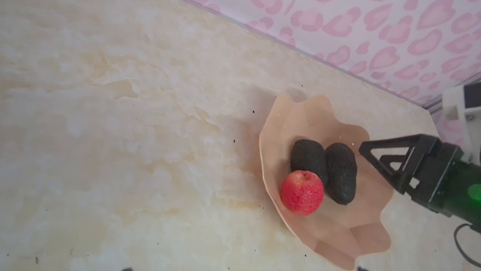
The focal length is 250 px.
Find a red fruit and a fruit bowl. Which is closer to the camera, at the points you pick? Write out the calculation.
Red fruit: at (301, 188), depth ≈ 33.1 cm
Fruit bowl: at (342, 232), depth ≈ 37.1 cm
Depths: 33.1 < 37.1
Closer: red fruit
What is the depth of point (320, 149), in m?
0.39
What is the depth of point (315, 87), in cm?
54.3
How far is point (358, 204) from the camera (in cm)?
40.4
